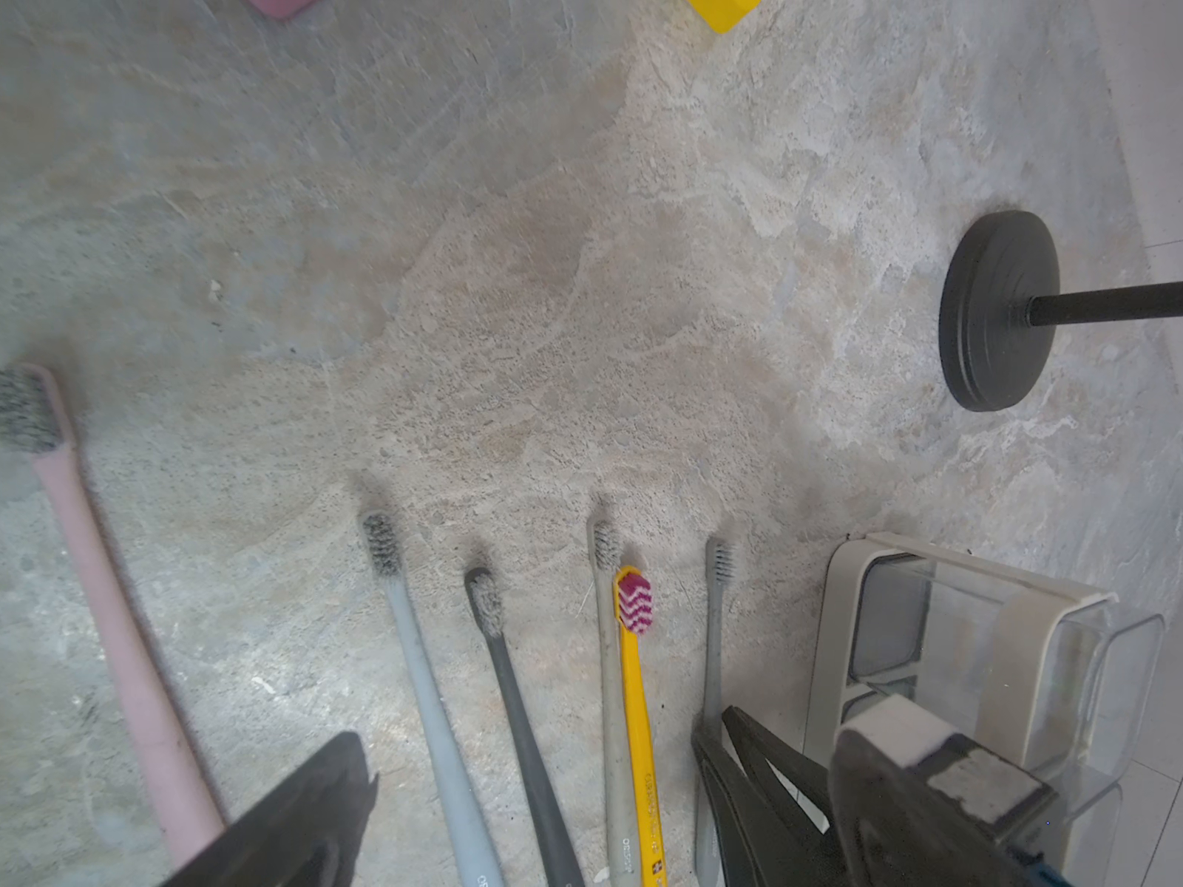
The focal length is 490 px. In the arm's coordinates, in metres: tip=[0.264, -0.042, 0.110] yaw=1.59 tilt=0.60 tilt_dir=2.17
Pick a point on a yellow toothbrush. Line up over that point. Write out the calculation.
Yellow toothbrush: pixel (629, 586)
Going straight down, the gripper lands at: (476, 587)
Error right in the picture ≈ 0.061 m
Error up in the picture ≈ -0.011 m
Picture right, in the arm's axes = (cos(yaw), sin(yaw)) = (cos(1.59), sin(1.59)) = (-0.019, 1.000)
Picture up, in the arm's axes = (-sin(yaw), cos(yaw)) = (-1.000, -0.019)
Move = error right * picture right + error up * picture up = 0.061 * (-0.019, 1.000) + (-0.011) * (-1.000, -0.019) = (0.010, 0.061) m
Goal = tip + move = (0.264, -0.042) + (0.010, 0.061) = (0.274, 0.019) m
Length of the move = sqrt(0.010^2 + 0.061^2) = 0.062 m
Lined up to begin with (within 0.02 m)? 0.062 >= 0.02, so no
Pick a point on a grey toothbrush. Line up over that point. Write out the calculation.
Grey toothbrush: pixel (476, 857)
Going straight down, the gripper lands at: (476, 587)
Error right in the picture ≈ -0.001 m
Error up in the picture ≈ -0.107 m
Picture right, in the arm's axes = (cos(yaw), sin(yaw)) = (cos(1.59), sin(1.59)) = (-0.019, 1.000)
Picture up, in the arm's axes = (-sin(yaw), cos(yaw)) = (-1.000, -0.019)
Move = error right * picture right + error up * picture up = -0.001 * (-0.019, 1.000) + (-0.107) * (-1.000, -0.019) = (0.107, 0.001) m
Goal = tip + move = (0.264, -0.042) + (0.107, 0.001) = (0.371, -0.041) m
Length of the move = sqrt(0.107^2 + 0.001^2) = 0.107 m
Lined up to begin with (within 0.02 m)? 0.107 >= 0.02, so no
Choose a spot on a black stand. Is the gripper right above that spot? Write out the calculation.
Black stand: pixel (1003, 309)
Going straight down, the gripper lands at: (476, 587)
Error right in the picture ≈ 0.314 m
Error up in the picture ≈ 0.104 m
Picture right, in the arm's axes = (cos(yaw), sin(yaw)) = (cos(1.59), sin(1.59)) = (-0.019, 1.000)
Picture up, in the arm's axes = (-sin(yaw), cos(yaw)) = (-1.000, -0.019)
Move = error right * picture right + error up * picture up = 0.314 * (-0.019, 1.000) + 0.104 * (-1.000, -0.019) = (-0.110, 0.312) m
Goal = tip + move = (0.264, -0.042) + (-0.110, 0.312) = (0.154, 0.270) m
Length of the move = sqrt((-0.110)^2 + 0.312^2) = 0.331 m
Lined up (within 0.02 m)? 0.331 >= 0.02, so no
